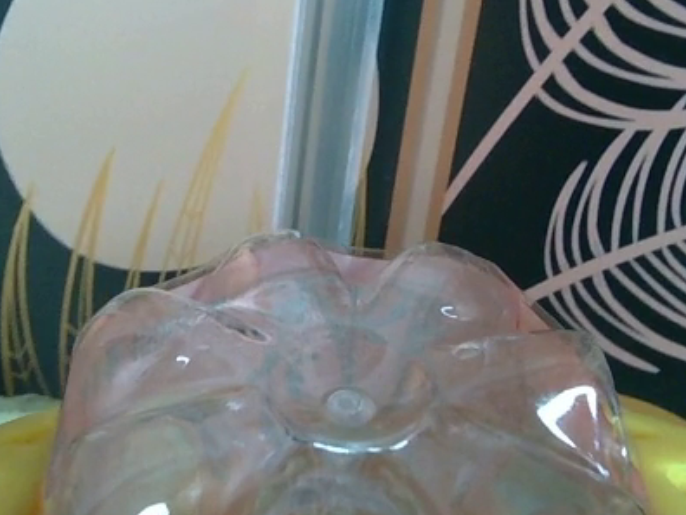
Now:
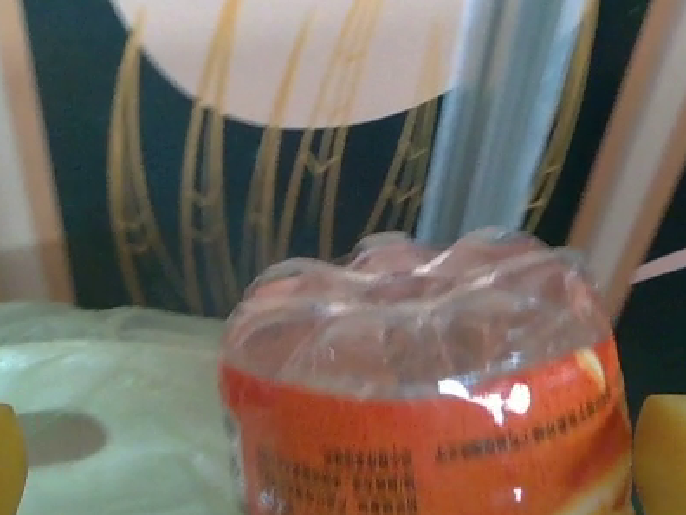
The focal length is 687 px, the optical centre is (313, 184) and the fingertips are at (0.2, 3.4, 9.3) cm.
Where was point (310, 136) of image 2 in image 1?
[165, 276]
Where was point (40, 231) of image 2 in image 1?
out of view
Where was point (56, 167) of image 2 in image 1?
out of view
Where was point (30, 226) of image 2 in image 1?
out of view
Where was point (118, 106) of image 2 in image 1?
[11, 256]
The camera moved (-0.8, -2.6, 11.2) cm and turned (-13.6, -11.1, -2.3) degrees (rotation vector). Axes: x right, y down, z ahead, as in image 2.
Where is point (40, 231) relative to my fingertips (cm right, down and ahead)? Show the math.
Match in image 1: out of view, so can't triangulate
Depth by eye ≈ 31.7 cm
Right of the camera = (x - centre x) × depth / focal length = (40 - 313) × 31.7 / 687 = -12.6 cm
Down from the camera = (y - centre y) × depth / focal length = (231 - 184) × 31.7 / 687 = 2.2 cm
Offset = (right, down, depth) - fingertips = (-12.6, 2.2, 31.7) - (0.2, 3.4, 9.3) = (-12.8, -1.2, 22.4) cm
Would the fingertips close on that exact spot? no
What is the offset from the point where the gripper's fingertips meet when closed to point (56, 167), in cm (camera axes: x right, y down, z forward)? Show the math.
Match in image 1: out of view, so can't triangulate
Depth by eye ≈ 30.2 cm
Right of the camera = (x - centre x) × depth / focal length = (56 - 313) × 30.2 / 687 = -11.3 cm
Down from the camera = (y - centre y) × depth / focal length = (167 - 184) × 30.2 / 687 = -0.7 cm
Offset = (right, down, depth) - fingertips = (-11.3, -0.7, 30.2) - (0.2, 3.4, 9.3) = (-11.5, -4.1, 20.9) cm
Would the fingertips close on that exact spot? no
